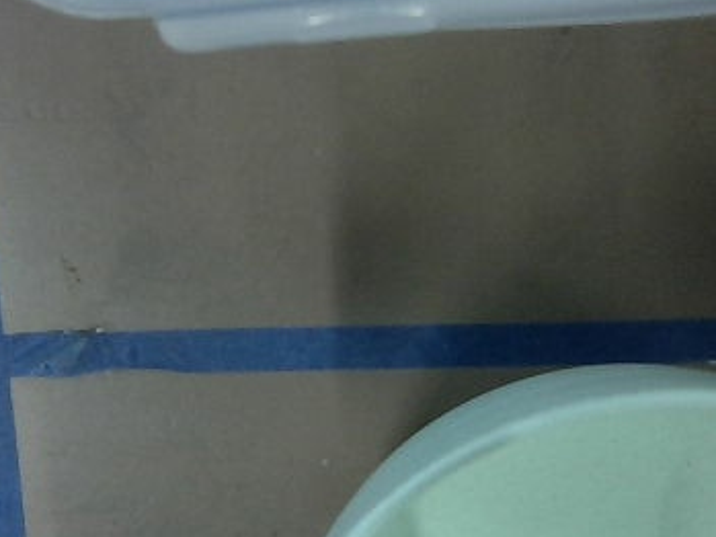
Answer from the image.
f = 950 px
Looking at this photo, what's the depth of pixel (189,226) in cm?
About 19.8 cm
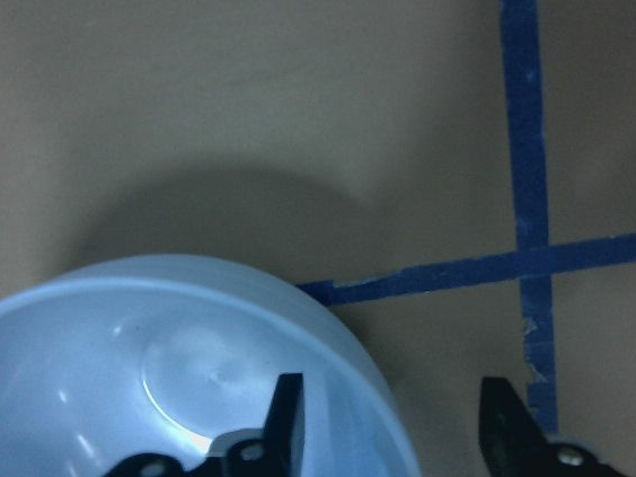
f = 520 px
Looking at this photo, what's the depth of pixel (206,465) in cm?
About 11.1 cm
